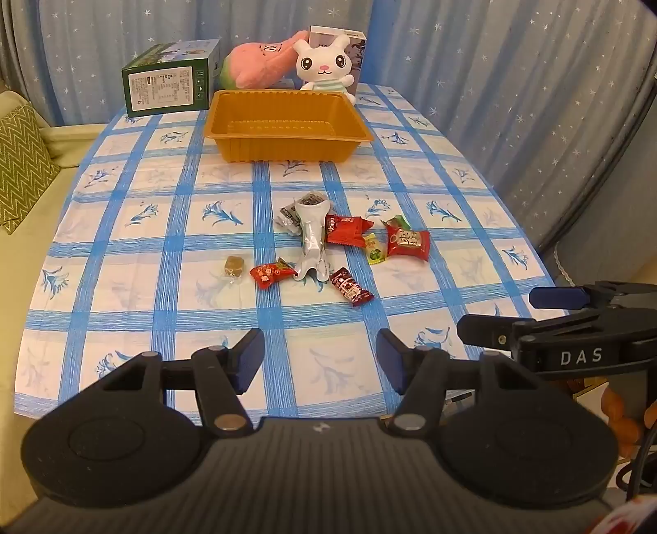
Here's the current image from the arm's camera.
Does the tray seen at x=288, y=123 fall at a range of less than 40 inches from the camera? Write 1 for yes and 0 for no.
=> 1
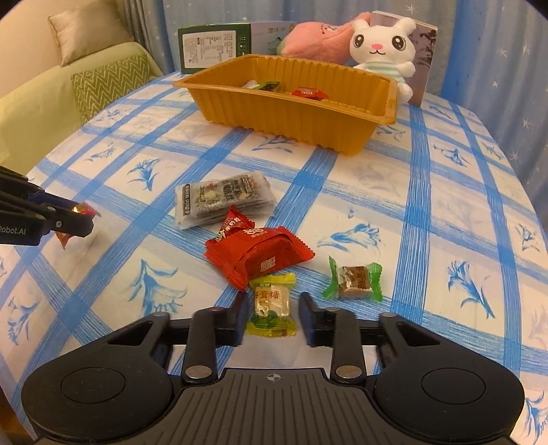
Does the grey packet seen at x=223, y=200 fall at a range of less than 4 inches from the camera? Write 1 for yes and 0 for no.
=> 0
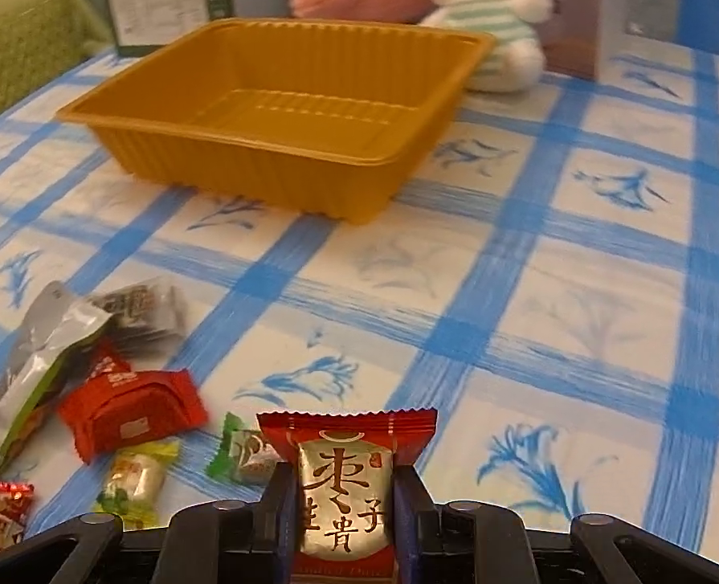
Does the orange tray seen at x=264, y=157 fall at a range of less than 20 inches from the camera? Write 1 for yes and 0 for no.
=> 1
